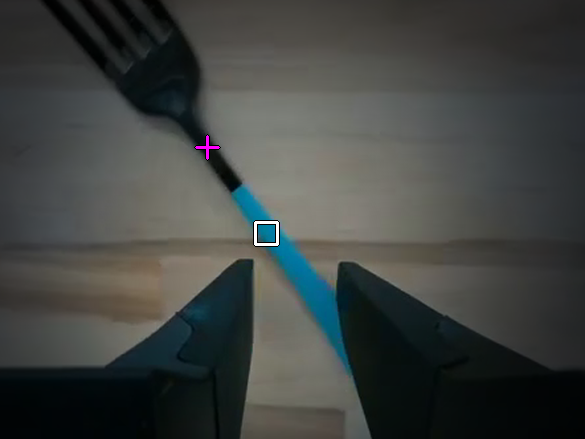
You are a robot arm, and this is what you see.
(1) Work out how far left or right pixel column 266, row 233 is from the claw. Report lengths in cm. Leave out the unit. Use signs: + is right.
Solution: -0.7
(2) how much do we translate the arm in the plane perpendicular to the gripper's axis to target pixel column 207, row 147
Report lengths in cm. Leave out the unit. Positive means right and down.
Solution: (-2.3, -3.2)
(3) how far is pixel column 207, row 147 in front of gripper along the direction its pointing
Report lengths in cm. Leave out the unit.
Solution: 1.1
